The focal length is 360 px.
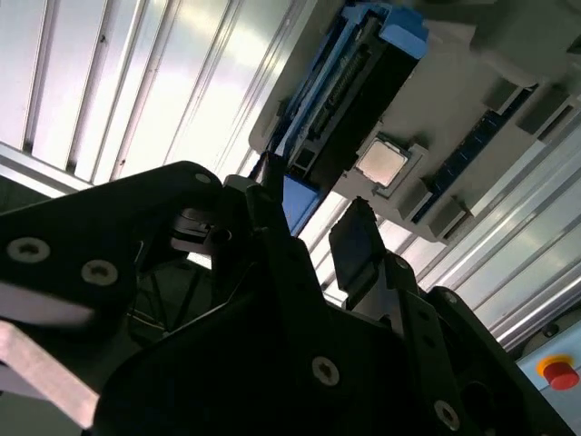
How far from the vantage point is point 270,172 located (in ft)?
0.447

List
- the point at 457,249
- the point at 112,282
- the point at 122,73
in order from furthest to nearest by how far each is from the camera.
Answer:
the point at 457,249
the point at 122,73
the point at 112,282

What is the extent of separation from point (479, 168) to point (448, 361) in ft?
0.892

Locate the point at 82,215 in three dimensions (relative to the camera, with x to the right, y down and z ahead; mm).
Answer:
(-43, 0, 75)

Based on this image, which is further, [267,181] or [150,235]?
[267,181]

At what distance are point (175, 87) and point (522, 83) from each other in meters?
0.245

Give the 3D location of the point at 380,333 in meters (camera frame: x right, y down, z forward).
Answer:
(0.023, 0.029, 0.088)

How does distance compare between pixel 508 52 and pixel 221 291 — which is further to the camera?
pixel 508 52

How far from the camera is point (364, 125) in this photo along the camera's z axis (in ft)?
0.476

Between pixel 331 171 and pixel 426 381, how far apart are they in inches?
3.92

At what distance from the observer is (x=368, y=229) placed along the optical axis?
13.4 centimetres

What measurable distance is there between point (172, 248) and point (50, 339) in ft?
0.136

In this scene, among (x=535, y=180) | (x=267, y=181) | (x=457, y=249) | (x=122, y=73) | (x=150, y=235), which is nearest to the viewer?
(x=150, y=235)

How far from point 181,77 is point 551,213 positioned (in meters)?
0.355

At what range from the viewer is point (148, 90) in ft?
0.973

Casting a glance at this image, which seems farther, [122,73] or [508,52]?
[122,73]

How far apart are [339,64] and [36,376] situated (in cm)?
15.3

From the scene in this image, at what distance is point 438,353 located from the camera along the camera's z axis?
0.265 feet

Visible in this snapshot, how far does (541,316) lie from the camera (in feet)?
1.317

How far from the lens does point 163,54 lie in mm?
281

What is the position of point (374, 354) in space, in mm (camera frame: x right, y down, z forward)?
(19, 31, 82)

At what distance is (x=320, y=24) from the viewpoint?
0.259 m

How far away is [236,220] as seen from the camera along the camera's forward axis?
10.8cm
